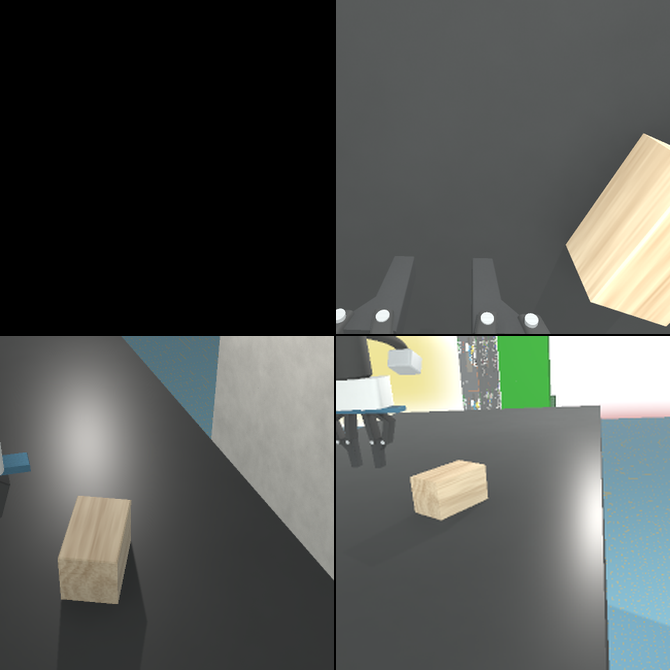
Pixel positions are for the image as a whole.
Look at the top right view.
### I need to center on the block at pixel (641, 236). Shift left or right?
right

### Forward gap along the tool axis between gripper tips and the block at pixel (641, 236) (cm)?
about 0.6 cm

